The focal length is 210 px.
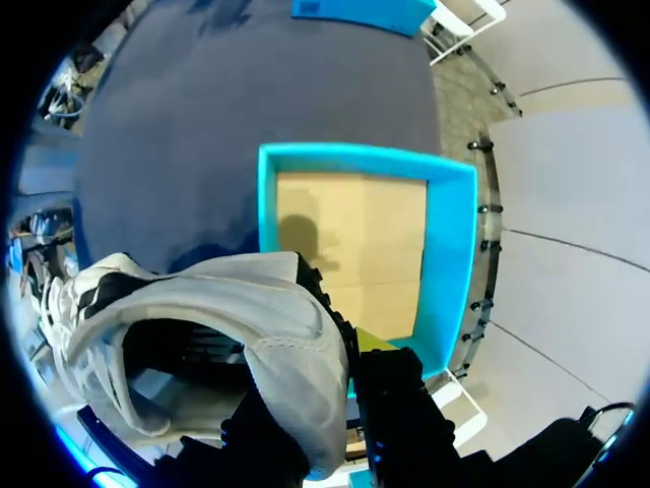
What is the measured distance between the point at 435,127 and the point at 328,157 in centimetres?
30.2

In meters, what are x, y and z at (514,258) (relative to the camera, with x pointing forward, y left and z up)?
(1.207, -1.312, -0.065)

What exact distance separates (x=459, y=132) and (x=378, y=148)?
1.481 meters

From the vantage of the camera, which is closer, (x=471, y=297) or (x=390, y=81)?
(x=390, y=81)

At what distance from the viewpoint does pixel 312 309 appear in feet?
0.299

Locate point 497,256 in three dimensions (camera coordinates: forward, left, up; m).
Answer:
(1.466, -1.347, -0.057)

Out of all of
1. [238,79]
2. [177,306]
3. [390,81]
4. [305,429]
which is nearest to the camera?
[305,429]

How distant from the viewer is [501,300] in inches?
53.69

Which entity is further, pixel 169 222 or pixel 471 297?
pixel 471 297

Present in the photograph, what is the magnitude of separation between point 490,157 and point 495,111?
1.781 ft

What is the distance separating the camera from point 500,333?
1354mm

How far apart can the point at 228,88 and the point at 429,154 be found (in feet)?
1.403

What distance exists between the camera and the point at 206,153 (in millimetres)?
302

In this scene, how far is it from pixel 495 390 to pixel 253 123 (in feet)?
8.031

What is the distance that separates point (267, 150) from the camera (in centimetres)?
20.4

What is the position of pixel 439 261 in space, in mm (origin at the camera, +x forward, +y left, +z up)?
(369, -186, -22)

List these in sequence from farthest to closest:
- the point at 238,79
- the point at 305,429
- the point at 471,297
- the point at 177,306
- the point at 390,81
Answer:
1. the point at 471,297
2. the point at 390,81
3. the point at 238,79
4. the point at 177,306
5. the point at 305,429

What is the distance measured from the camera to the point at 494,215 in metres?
1.386

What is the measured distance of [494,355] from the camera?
54.96 inches

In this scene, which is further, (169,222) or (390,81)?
(390,81)

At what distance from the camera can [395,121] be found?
360 mm

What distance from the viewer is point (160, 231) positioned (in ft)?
1.008

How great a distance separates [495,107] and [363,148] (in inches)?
82.75
